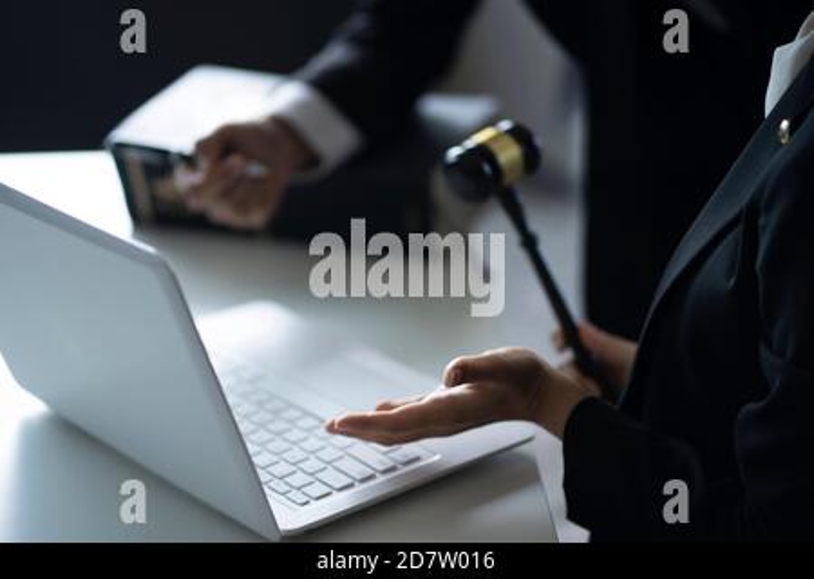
The estimated depth of the gavel handle from the camera is 1.45 meters.
In this image, the depth of the gavel is roughly 1.40 meters.
The z-distance from the camera to the laptop keyboard is 1.29 meters.
